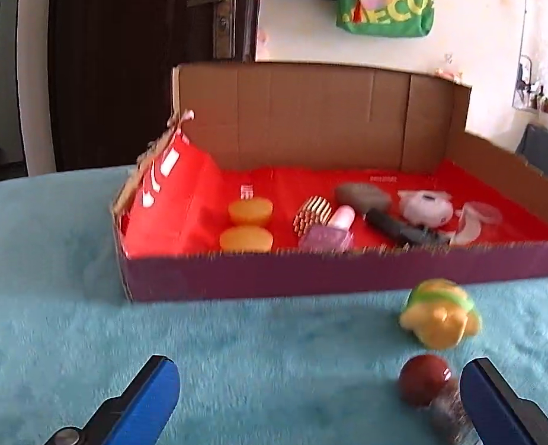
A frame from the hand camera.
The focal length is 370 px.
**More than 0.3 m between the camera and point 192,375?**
No.

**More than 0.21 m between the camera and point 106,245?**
Yes.

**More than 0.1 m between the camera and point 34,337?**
Yes.

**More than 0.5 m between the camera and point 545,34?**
Yes.

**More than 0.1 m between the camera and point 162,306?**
Yes.

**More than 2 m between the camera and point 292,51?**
No.

